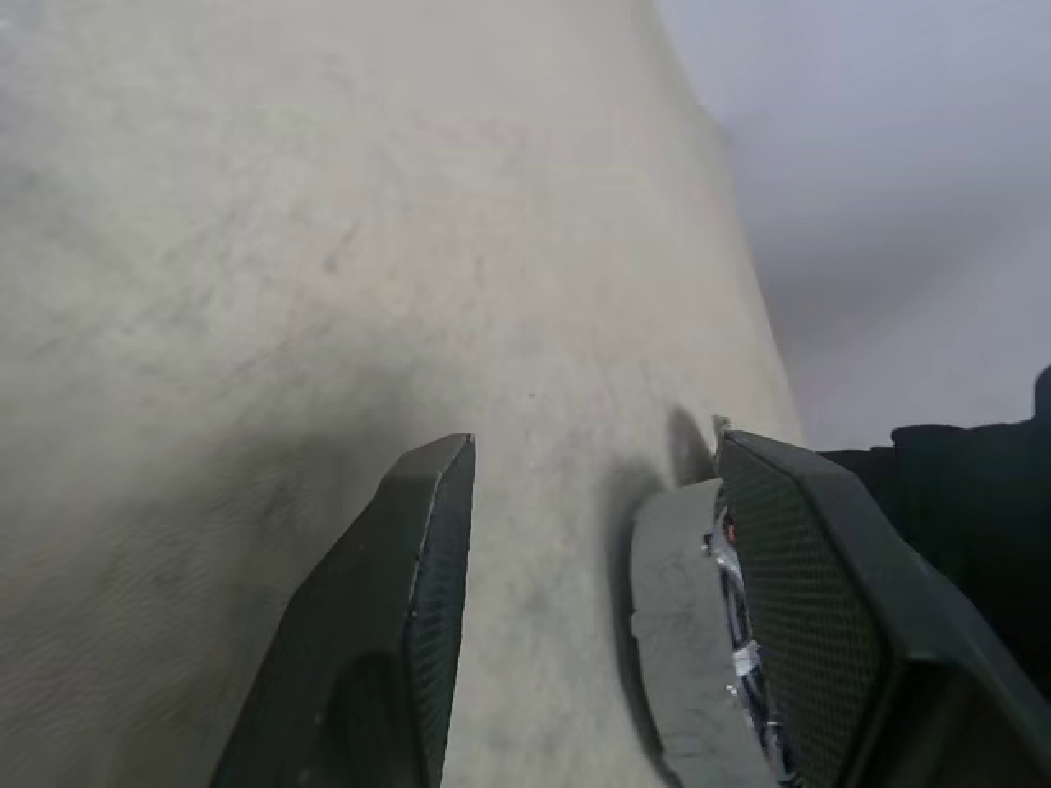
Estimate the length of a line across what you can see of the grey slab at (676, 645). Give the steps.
Actual span ≈ 2.4 cm
Edges: (638, 652), (730, 636)
Span in pixels = √((730 − 638)² + (652 − 636)²) = 93 px
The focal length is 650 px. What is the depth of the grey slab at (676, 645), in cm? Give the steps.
Depth = focal length × actual span ÷ span in pixels = 650 × 2.4 ÷ 93 = 16.8 cm
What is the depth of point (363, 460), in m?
0.109
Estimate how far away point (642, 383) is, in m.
0.244
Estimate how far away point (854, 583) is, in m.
0.063
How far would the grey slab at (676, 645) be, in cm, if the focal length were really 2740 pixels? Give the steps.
Depth = focal length × actual span ÷ span in pixels = 2740 × 2.4 ÷ 93 = 70.7 cm
